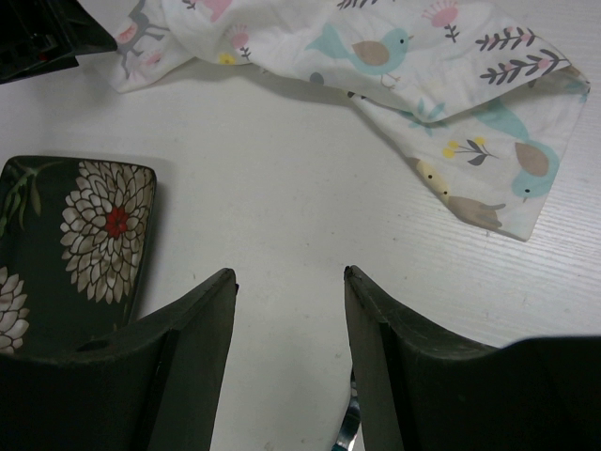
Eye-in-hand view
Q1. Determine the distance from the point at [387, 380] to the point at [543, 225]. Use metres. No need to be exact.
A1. 0.21 m

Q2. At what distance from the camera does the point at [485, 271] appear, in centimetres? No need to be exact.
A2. 24 cm

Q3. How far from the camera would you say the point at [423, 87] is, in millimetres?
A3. 252 mm

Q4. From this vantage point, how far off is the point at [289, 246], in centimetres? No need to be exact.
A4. 29 cm

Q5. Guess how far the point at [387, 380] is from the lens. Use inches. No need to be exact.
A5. 3 in

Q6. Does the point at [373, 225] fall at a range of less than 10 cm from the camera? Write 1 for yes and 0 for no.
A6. 0

